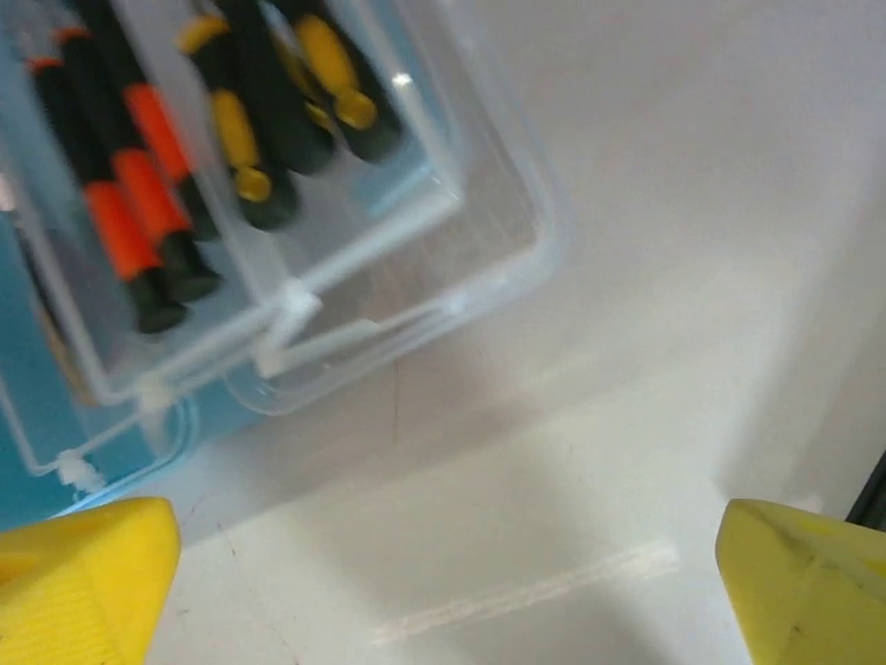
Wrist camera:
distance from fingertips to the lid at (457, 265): 17.4 cm
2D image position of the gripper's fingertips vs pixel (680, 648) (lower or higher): higher
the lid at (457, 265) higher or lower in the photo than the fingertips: higher
